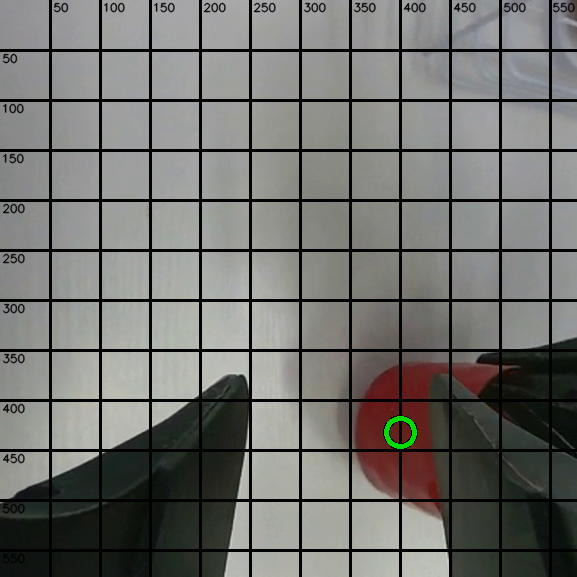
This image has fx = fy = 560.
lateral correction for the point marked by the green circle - 4 centimetres to the right
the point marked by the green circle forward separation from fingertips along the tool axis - 7 centimetres
